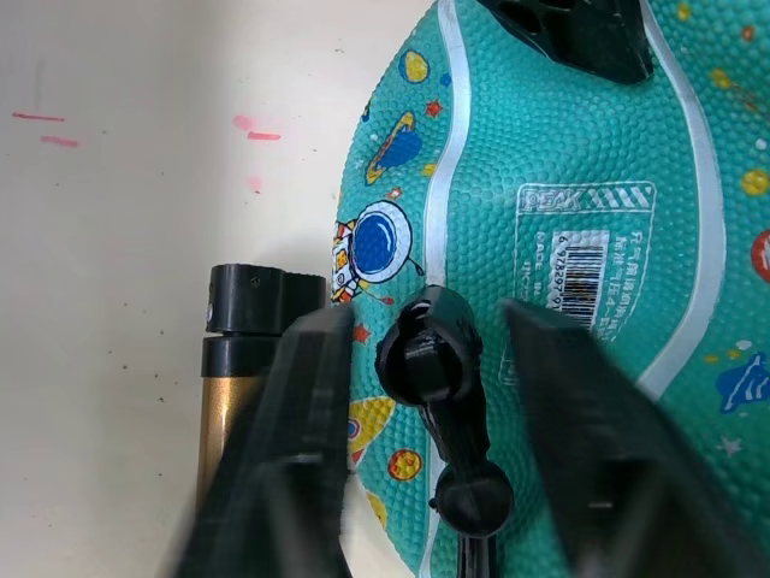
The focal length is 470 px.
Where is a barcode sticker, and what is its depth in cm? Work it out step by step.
Position in the image: (579, 252)
Endpoints: (549, 272), (603, 280)
Size in pixels = sqrt((603 - 549)**2 + (280 - 272)**2) = 55 px
Real size ~ 1.3 cm
Distance from the camera = focal length * real size / size in pixels = 470 * 1.3 / 55 = 11.1 cm
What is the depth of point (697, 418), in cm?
9.2
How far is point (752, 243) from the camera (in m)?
0.099
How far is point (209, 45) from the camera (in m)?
0.212
